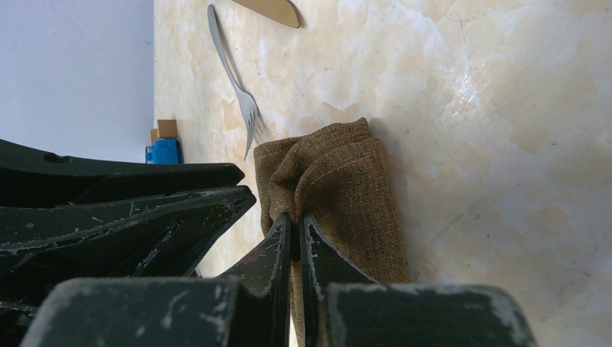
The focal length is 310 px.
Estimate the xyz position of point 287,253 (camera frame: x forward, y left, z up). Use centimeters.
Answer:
(9.6, 0.6, -2.4)

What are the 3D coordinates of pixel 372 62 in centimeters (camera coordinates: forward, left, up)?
(14.2, -3.0, 5.1)

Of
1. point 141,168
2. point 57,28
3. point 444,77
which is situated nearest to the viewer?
point 444,77

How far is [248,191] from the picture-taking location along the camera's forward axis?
0.507 feet

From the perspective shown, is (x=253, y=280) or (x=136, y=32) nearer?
(x=253, y=280)

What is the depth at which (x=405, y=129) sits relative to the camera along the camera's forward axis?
0.132 metres

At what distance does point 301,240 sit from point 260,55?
0.161 metres

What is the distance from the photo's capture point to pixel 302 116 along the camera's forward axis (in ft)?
0.627

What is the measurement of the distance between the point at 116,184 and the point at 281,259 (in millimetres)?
90

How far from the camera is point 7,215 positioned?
10.1 cm

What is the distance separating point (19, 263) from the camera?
0.102 metres

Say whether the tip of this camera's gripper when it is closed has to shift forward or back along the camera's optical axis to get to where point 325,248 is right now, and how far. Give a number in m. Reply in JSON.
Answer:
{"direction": "back", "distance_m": 0.050}

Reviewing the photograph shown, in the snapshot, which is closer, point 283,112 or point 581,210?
point 581,210

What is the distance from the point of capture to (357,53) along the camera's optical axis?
0.488 feet

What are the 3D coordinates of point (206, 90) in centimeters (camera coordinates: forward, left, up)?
(32.5, 10.5, 8.9)

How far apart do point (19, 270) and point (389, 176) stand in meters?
0.143

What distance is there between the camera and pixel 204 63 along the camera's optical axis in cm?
32.2

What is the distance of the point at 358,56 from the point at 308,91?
0.139 ft

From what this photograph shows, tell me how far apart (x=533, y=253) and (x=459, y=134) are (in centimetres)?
4.5

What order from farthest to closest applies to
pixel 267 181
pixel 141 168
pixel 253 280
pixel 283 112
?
pixel 283 112
pixel 267 181
pixel 141 168
pixel 253 280

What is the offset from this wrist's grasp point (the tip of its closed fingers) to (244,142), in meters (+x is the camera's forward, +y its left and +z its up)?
(0.113, 0.048, 0.049)

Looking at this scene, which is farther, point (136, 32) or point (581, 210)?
point (136, 32)

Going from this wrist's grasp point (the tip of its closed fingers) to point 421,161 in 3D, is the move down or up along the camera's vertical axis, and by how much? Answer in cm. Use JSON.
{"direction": "up", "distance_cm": 2.6}

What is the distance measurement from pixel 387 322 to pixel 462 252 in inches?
3.96

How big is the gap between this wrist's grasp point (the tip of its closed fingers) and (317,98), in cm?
7.1

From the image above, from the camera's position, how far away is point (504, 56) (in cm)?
9.8

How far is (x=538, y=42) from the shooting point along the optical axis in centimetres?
9.0
